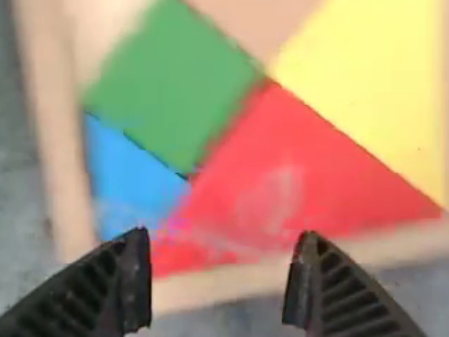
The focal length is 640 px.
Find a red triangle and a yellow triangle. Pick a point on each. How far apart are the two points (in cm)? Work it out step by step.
Red triangle: pixel (291, 173), depth ≈ 18.6 cm
Yellow triangle: pixel (376, 78), depth ≈ 18.7 cm
Offset across the image ≈ 3.7 cm
Depth offset = 18.7 - 18.6 = 0.1 cm
Total distance = sqrt(offset across the image^2 + depth offset^2) = sqrt(3.7^2 + 0.1^2) = 3.7 cm
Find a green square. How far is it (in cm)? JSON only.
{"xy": [170, 78], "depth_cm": 17.7}
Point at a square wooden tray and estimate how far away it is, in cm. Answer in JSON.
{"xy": [30, 36], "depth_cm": 17.0}
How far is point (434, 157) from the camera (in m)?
0.194
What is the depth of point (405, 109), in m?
0.190
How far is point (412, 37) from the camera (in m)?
0.187
